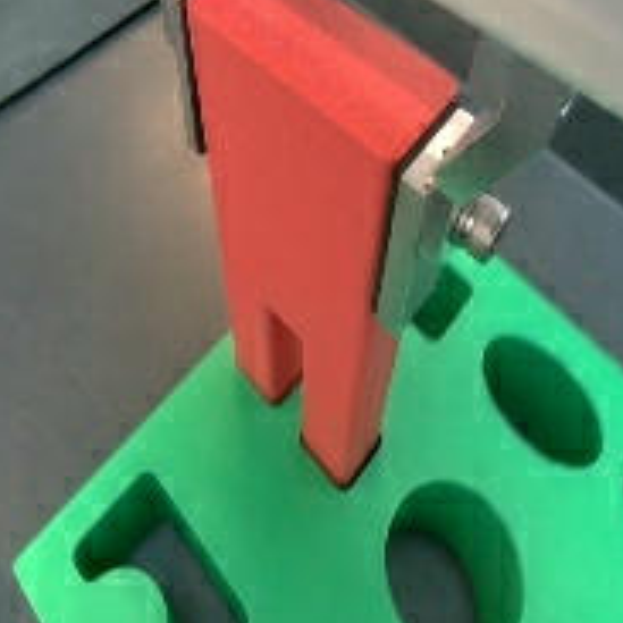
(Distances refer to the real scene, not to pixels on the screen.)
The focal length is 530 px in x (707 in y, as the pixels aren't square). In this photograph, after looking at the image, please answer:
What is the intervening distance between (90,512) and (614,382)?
0.747 feet

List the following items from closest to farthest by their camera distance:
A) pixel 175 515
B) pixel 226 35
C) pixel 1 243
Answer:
pixel 226 35 < pixel 175 515 < pixel 1 243

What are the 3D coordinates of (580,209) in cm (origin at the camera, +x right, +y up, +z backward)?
(17.5, 5.0, -35.8)

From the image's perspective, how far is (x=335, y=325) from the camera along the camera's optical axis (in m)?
0.147

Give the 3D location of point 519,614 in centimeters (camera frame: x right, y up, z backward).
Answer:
(7.7, -8.5, -20.2)

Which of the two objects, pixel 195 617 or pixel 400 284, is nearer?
pixel 400 284

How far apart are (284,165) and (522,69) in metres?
0.056

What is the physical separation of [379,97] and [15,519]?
23.1 centimetres

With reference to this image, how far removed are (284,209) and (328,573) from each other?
0.373 ft

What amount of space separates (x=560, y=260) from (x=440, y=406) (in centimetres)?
15.4

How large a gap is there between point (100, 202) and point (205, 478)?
179 mm

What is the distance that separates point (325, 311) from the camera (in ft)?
0.482

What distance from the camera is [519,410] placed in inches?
10.89

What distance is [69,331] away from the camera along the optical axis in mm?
286

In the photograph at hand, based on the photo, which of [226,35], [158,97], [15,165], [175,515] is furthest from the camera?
[158,97]

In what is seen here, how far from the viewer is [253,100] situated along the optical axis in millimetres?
121

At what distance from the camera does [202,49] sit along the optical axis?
125 millimetres

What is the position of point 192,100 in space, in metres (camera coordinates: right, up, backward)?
(-0.032, 0.043, -0.141)

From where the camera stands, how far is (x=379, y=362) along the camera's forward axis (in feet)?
0.528

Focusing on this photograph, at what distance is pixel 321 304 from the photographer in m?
0.146

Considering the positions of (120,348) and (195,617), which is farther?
(120,348)

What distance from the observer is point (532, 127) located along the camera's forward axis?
0.089m

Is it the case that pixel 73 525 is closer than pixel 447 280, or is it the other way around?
pixel 73 525
